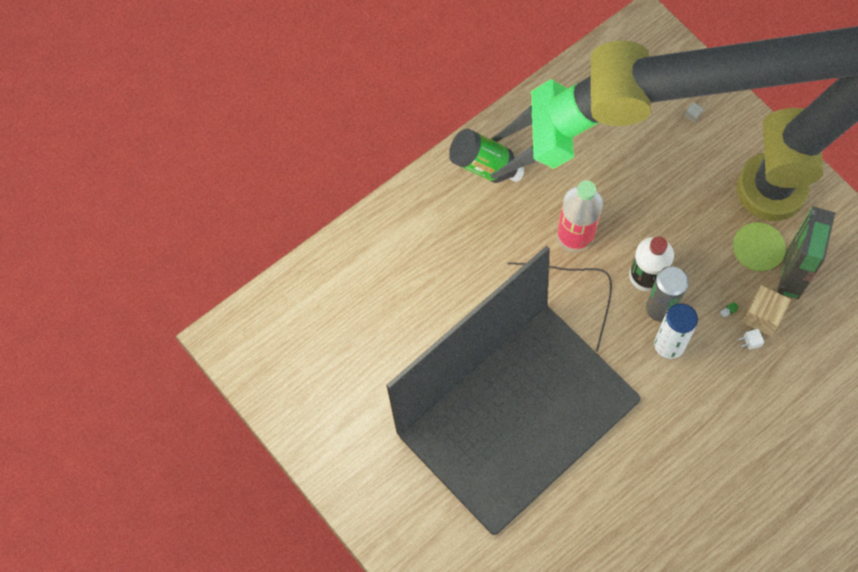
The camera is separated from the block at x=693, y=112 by 268 centimeters.
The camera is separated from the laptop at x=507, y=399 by 248 centimeters.
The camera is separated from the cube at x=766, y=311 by 250 centimeters.
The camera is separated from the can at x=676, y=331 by 240 centimeters.
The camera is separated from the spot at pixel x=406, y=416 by 241 centimeters.
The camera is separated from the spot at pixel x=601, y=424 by 246 centimeters.
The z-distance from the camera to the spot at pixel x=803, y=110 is 241 centimeters.
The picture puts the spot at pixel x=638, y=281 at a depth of 255 centimeters.
